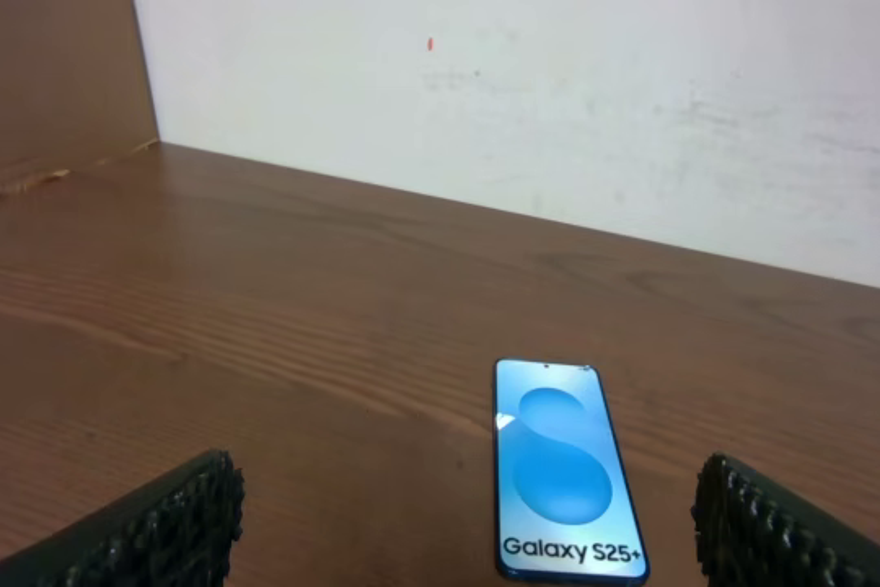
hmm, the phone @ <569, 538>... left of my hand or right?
Right.
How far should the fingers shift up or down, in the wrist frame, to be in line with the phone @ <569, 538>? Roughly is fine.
Down 153 millimeters.
